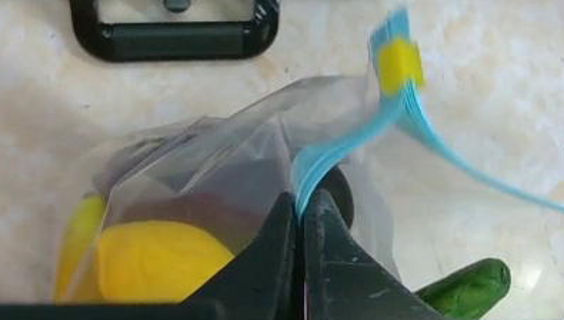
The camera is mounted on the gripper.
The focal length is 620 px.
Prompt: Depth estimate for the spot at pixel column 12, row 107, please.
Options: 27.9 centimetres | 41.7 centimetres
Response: 41.7 centimetres

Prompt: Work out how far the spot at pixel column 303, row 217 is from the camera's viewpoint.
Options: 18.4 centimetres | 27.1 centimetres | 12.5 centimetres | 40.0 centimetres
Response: 12.5 centimetres

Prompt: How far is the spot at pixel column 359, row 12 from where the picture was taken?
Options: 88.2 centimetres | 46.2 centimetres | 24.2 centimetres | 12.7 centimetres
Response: 46.2 centimetres

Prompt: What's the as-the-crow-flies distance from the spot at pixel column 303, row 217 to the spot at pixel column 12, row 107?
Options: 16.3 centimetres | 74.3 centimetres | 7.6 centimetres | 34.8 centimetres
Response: 34.8 centimetres

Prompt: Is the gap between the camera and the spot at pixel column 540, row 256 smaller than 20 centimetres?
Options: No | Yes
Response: No

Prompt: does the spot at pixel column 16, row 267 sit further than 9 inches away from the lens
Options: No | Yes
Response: Yes

